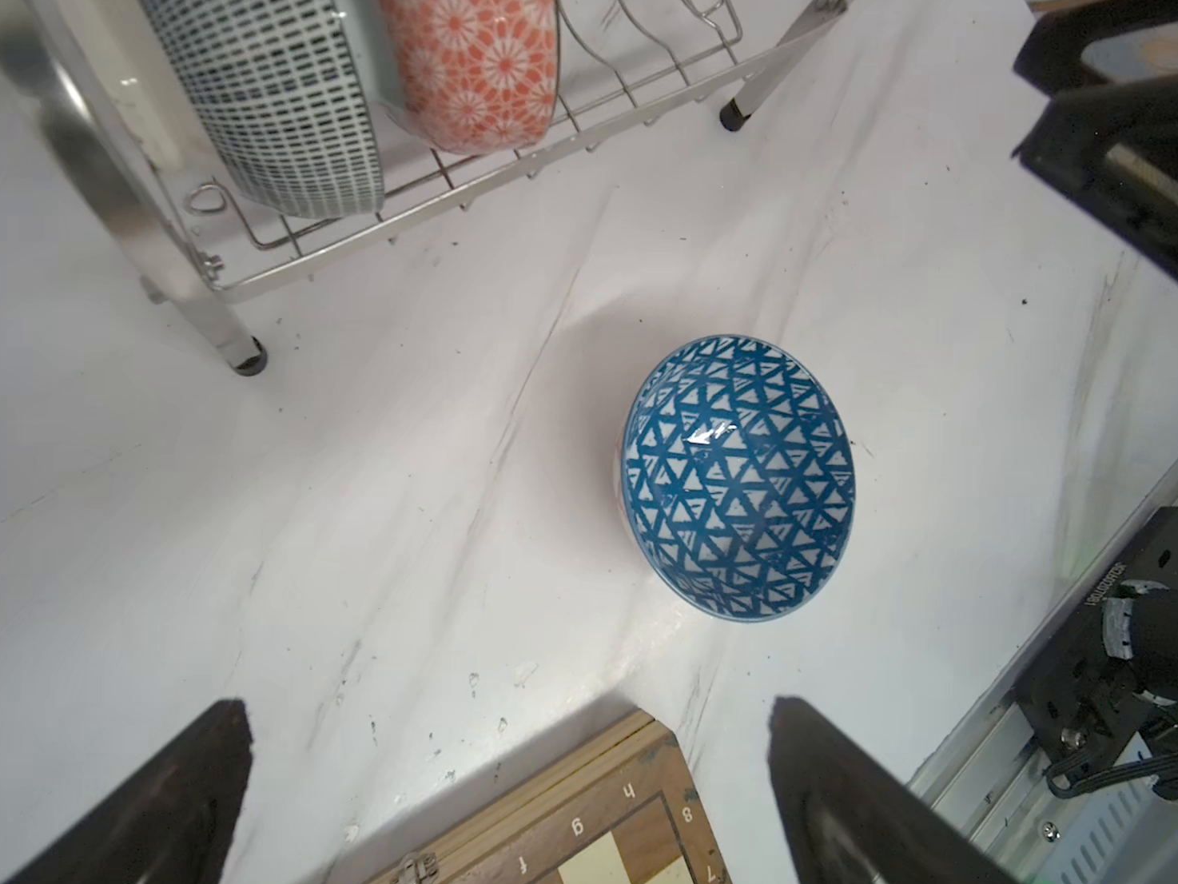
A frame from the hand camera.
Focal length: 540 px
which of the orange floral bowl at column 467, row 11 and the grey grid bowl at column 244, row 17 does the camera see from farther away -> orange floral bowl
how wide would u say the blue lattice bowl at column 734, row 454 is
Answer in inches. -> 4.2
